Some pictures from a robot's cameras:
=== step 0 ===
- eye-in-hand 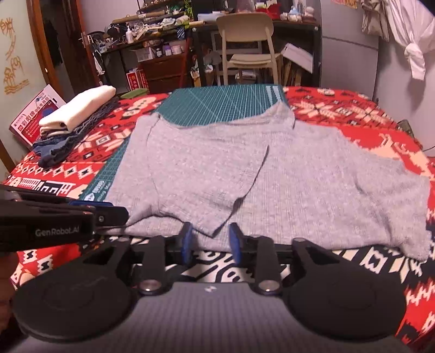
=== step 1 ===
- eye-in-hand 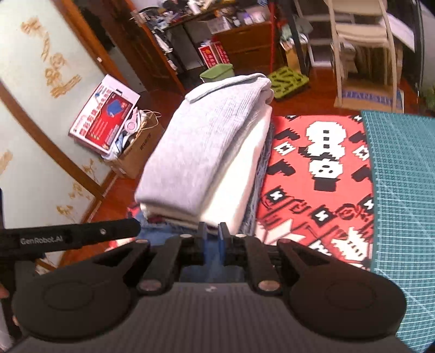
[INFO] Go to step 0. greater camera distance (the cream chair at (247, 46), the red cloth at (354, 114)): the cream chair
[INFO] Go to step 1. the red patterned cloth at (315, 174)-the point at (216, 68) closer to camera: the red patterned cloth at (315, 174)
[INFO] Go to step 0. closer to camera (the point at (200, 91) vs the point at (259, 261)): the point at (259, 261)
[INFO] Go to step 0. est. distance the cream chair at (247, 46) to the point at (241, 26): 28.3in
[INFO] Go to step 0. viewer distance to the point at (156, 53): 63.3in
